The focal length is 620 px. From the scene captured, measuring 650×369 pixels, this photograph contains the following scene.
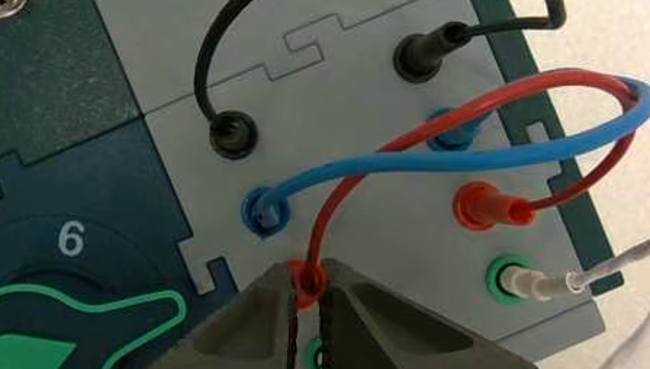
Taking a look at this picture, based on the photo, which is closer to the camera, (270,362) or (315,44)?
(270,362)

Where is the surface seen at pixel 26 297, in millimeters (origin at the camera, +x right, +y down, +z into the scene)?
(-76, 29, 151)

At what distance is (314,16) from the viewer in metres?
0.176

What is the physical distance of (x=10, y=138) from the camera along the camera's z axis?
0.168 metres

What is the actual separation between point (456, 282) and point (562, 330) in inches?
1.33

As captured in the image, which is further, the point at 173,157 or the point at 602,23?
the point at 602,23

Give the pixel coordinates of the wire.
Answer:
(537, 80)

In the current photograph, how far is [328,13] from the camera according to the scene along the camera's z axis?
0.177m

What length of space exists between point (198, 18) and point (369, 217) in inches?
2.95

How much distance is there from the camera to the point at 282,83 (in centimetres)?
17.6

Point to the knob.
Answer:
[41, 355]

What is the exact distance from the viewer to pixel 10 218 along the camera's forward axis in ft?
0.550

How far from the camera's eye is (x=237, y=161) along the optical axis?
17.4cm

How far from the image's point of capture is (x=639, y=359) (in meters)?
0.279

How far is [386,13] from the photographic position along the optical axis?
0.585 feet

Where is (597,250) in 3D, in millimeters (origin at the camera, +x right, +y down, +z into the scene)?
(78, 19, 186)

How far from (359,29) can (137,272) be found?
0.094m

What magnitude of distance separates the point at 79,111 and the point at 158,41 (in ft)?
0.099
